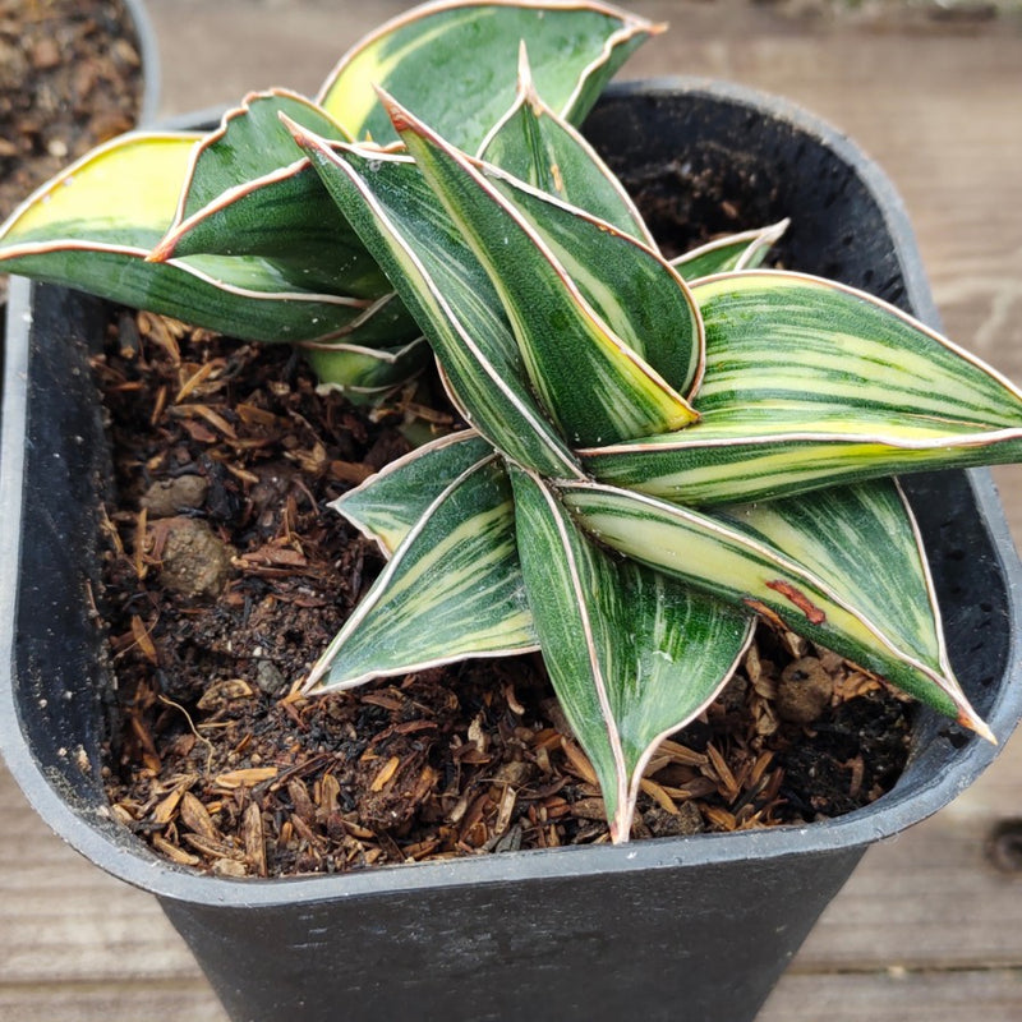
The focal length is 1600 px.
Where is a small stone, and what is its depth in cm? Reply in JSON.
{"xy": [194, 558], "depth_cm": 21.3}
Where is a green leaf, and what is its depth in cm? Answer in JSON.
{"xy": [804, 572], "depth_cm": 17.0}
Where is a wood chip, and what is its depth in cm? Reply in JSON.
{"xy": [254, 838], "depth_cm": 19.5}
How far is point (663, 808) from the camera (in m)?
0.200
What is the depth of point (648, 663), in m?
0.178
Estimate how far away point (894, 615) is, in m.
0.175
